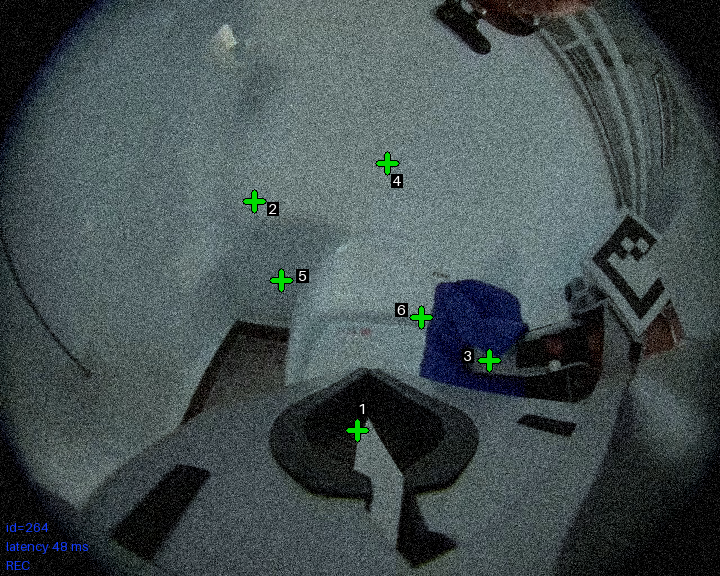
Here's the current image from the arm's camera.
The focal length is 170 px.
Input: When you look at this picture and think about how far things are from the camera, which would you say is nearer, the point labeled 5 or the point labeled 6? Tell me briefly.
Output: The point labeled 6 is closer.
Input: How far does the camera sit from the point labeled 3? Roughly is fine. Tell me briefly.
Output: Somewhere near 12 centimeters.
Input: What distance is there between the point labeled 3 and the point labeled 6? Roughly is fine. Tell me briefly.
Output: Looks like 31 centimeters.
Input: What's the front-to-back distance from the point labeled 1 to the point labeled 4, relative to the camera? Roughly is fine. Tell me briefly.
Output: Something like 44 centimeters.
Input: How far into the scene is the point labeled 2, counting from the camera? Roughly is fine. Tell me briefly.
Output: Around 51 centimeters.
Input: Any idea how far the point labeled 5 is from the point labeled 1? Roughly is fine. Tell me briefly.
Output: Somewhere around 66 centimeters.
